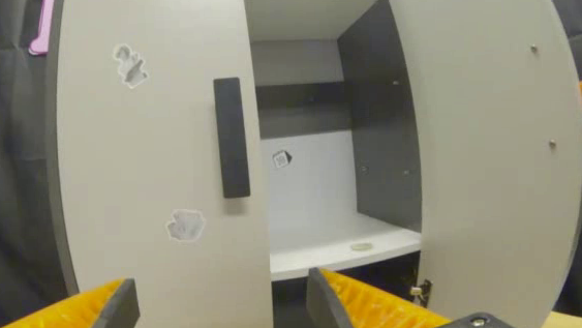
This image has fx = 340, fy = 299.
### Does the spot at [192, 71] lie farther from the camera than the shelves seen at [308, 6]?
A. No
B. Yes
A.

